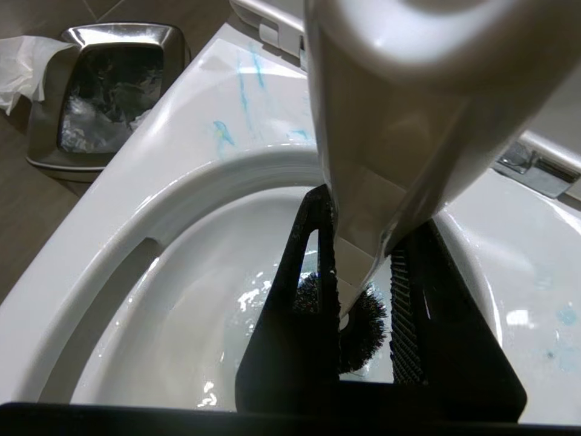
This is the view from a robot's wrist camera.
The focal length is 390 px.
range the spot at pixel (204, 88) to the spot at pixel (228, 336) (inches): 9.6
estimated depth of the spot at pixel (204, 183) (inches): 12.6
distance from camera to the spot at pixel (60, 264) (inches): 11.5
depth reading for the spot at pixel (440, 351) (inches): 2.8
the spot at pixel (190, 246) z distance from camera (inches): 14.3
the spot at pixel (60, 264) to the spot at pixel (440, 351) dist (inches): 11.5
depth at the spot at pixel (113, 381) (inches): 13.0
